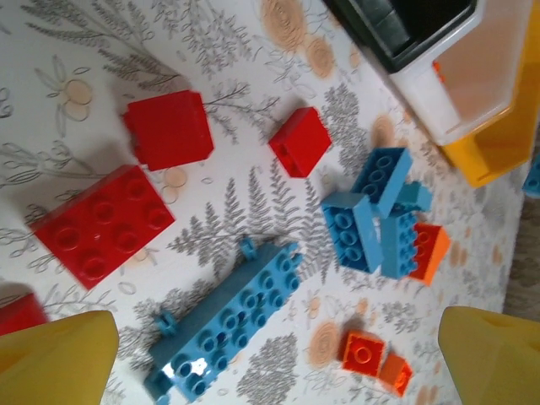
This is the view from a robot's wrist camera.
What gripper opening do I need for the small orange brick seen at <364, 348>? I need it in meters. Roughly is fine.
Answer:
I'd say 0.03 meters.
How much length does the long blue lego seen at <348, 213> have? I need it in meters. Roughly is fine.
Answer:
Roughly 0.07 meters.
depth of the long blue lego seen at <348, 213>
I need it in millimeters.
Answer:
Somewhere near 246 millimeters.
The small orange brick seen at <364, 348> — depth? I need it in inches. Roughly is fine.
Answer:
I'd estimate 11 inches.
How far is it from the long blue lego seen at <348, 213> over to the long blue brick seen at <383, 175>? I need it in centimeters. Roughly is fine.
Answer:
~5 centimeters
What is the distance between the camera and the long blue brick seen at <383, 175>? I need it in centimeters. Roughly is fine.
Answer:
27 centimeters from the camera.
